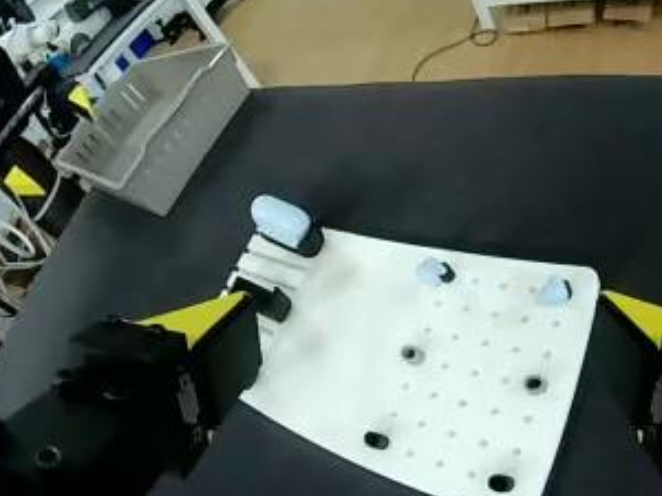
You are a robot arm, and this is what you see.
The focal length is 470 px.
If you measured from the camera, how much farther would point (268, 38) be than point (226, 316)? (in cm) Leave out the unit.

257.1

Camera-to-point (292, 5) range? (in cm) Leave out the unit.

277.5

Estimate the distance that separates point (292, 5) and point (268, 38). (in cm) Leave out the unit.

33.8

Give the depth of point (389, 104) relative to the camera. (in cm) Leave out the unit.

44.7

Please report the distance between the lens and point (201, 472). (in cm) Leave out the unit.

33.9

